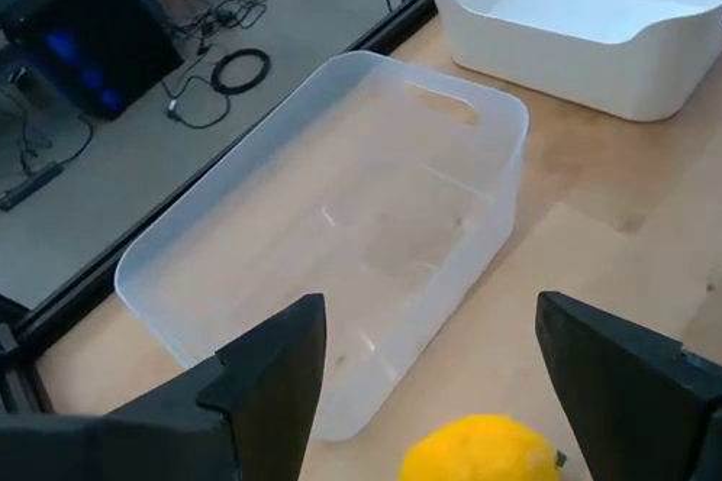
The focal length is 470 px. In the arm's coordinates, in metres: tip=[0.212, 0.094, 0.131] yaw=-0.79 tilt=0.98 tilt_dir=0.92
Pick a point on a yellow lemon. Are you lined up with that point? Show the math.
Yellow lemon: pixel (482, 458)
Going straight down, the gripper lands at: (463, 428)
Offset right in the image ≈ 0.006 m
Offset up in the image ≈ -0.012 m
Image right, in the arm's axes = (cos(yaw), sin(yaw)) = (cos(-0.79), sin(-0.79)) = (0.704, -0.710)
Image up, in the arm's axes = (-sin(yaw), cos(yaw)) = (0.710, 0.704)
Move = offset right × image right + offset up × image up = 0.006 × (0.704, -0.710) + (-0.012) × (0.710, 0.704) = (-0.004, -0.013) m
New position = tip + move = (0.212, 0.094) + (-0.004, -0.013) = (0.208, 0.081) m
Distance to move = √((-0.004)² + (-0.013)²) = 0.014 m
Lined up (within 0.02 m)? 0.014 < 0.02, so yes
